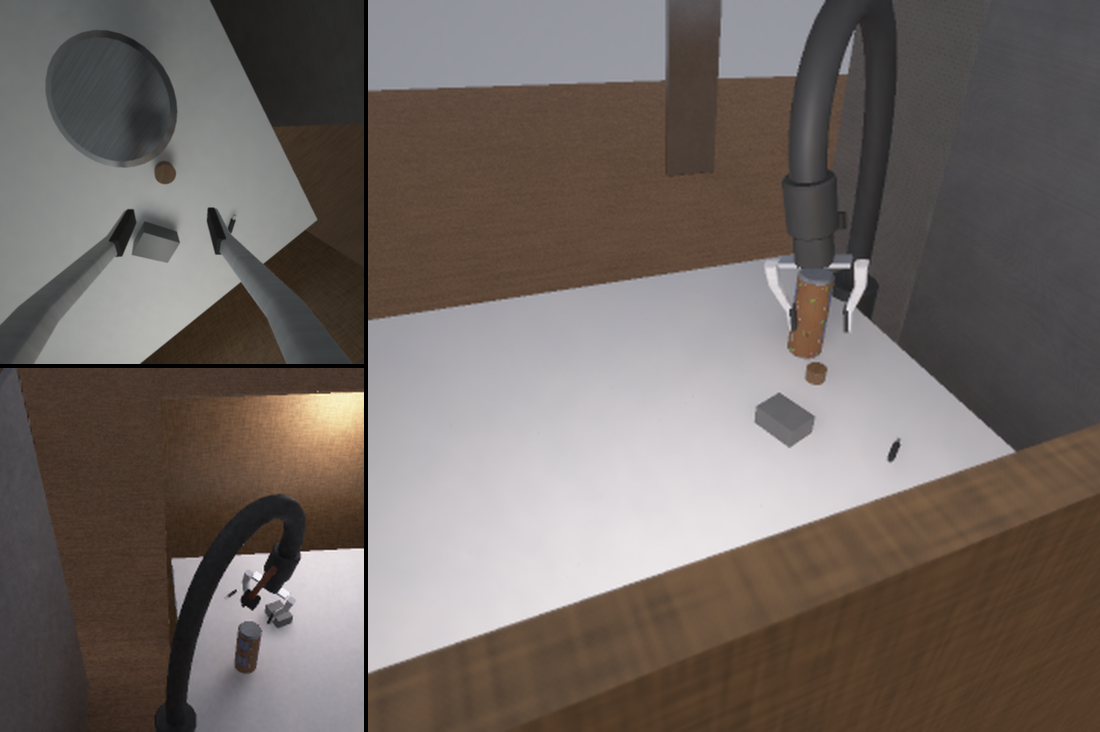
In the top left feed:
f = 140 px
From where this photo was taken, how far away is the can near (111, 99)? Use inches. Leave out the unit.
2.2

Does the cylinder near (165, 172) appear closer to the camera than the spot at (340, 229) in this picture? True or false?
True.

I want to know how far the plug near (231, 223) is from the camera. Use inches. Leave out the unit.
10.4

Which is farther from the spot the photo was taken from, the spot at (244, 354) or the spot at (64, 226)?
spot at (244, 354)

Camera-to-spot at (319, 223) range? Use inches. Leave out the unit.
55.4

In this picture, how far from the camera is the block near (155, 242)? Use inches. Leave out the unit.
8.5

Need depth of the spot at (213, 142) from the camera. Use inches. Leave out the unit.
8.3

Check whether the distance from the camera to the spot at (272, 100) is below 60 inches. True or false?
True.

